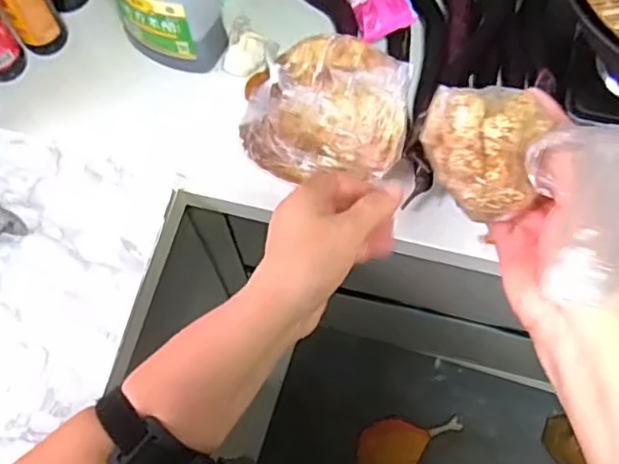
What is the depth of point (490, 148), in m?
0.361
